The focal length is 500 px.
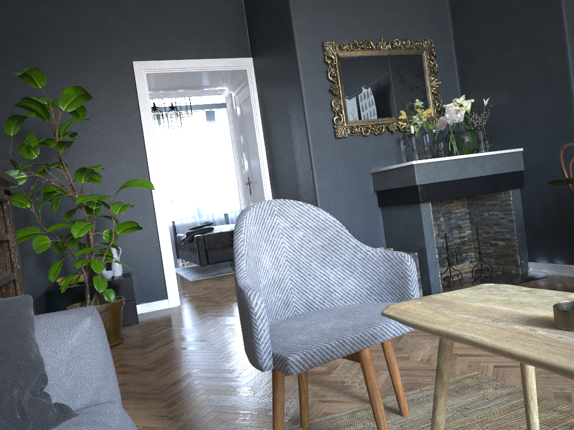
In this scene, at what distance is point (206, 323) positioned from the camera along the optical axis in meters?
3.70

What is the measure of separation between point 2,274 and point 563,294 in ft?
9.79

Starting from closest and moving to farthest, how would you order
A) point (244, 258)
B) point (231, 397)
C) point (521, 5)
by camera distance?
point (244, 258) → point (231, 397) → point (521, 5)

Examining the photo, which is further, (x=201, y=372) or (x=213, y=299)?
(x=213, y=299)

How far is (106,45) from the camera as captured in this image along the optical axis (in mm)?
4474

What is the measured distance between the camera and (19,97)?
423cm

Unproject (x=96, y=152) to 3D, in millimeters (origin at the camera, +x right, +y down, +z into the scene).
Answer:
(-1700, -633, 4428)

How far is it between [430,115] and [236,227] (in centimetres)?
313

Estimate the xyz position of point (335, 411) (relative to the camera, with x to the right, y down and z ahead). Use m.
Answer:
(0.18, 0.70, 1.85)

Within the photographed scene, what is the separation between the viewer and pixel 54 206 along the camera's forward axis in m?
3.20

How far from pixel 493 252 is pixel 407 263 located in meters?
2.81

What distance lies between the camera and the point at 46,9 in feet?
14.1

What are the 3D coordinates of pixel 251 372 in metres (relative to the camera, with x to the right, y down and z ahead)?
(-0.17, 0.73, 2.42)

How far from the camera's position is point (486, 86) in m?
4.08

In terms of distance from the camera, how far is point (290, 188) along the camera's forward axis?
14.5ft

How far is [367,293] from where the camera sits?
174 cm

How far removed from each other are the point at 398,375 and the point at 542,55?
2.90m

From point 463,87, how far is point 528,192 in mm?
1124

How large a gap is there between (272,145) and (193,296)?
173 centimetres

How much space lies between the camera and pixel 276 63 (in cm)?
430

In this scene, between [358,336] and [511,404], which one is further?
[511,404]

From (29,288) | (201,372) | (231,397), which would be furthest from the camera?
(29,288)

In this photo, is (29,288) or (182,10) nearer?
(29,288)
